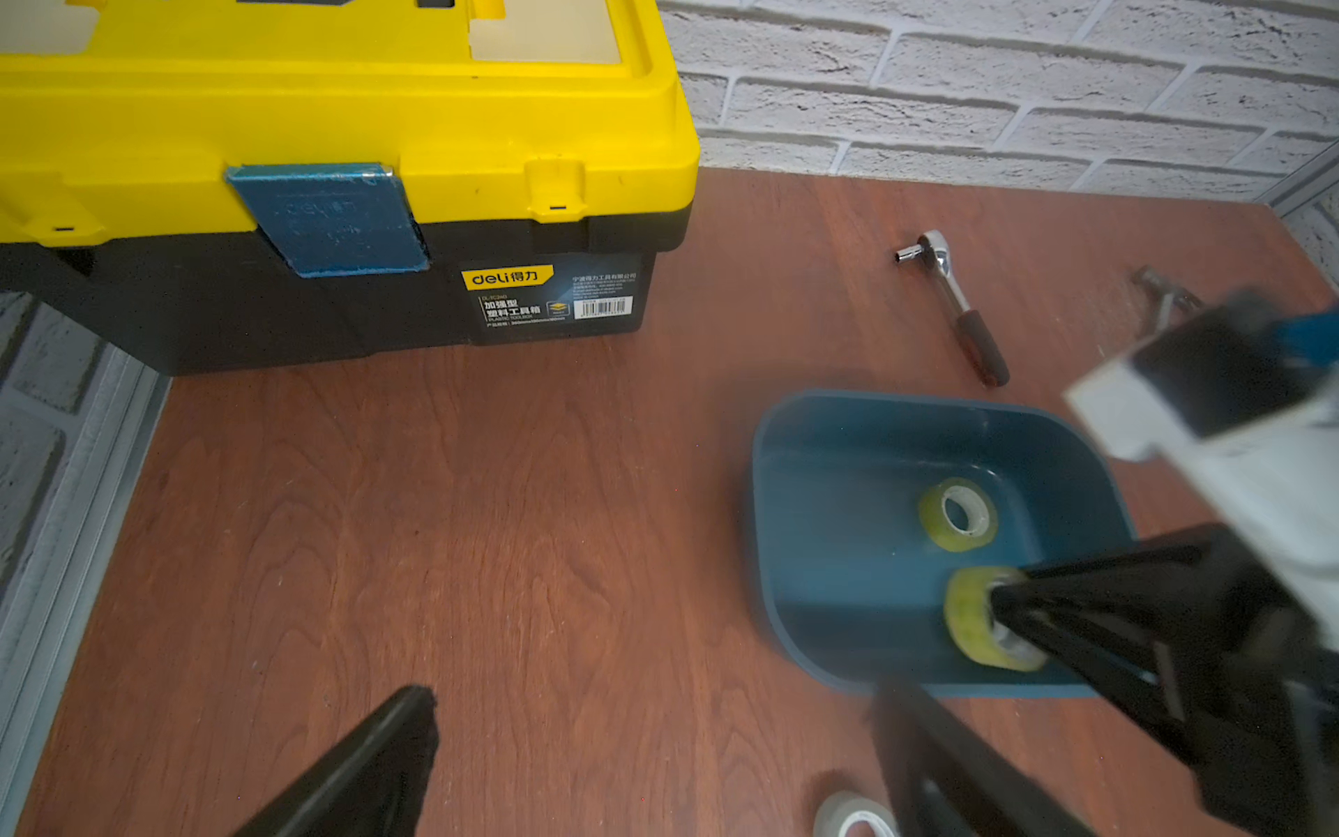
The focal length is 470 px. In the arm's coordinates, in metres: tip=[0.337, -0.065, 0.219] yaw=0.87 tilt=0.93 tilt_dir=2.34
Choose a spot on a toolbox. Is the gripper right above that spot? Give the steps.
Toolbox: pixel (309, 181)
Going straight down, the gripper lands at: (615, 681)
Gap right in the image ≈ -0.147 m
Gap up in the image ≈ 0.185 m
Image right, in the arm's axes = (cos(yaw), sin(yaw)) = (cos(0.87), sin(0.87)) = (0.645, 0.764)
Image up, in the arm's axes = (-sin(yaw), cos(yaw)) = (-0.764, 0.645)
Move = gap right × image right + gap up × image up = -0.147 × (0.645, 0.764) + 0.185 × (-0.764, 0.645) = (-0.236, 0.007) m
Target = tip + move = (0.337, -0.065) + (-0.236, 0.007) = (0.101, -0.058) m
Length of the move = √((-0.236)² + 0.007²) = 0.236 m
Lined up (within 0.02 m)? 0.236 ≥ 0.02, so no
